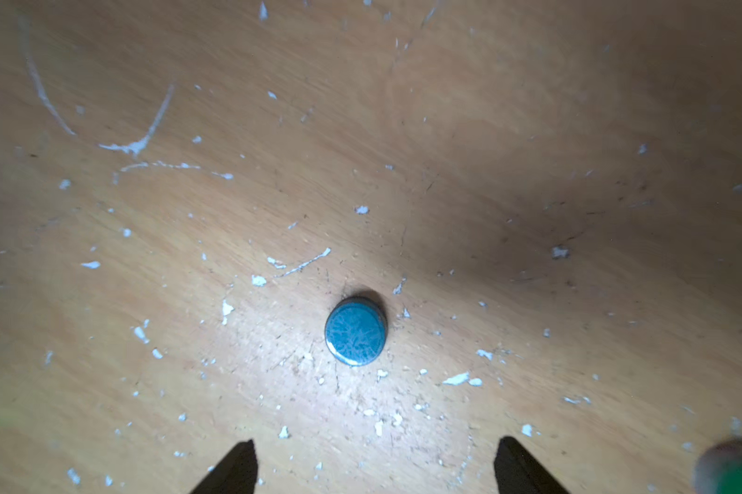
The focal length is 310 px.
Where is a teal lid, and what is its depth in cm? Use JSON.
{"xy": [355, 332], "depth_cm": 16.2}
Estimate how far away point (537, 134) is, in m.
0.154
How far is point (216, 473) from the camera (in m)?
0.081
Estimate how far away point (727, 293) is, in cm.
15.3
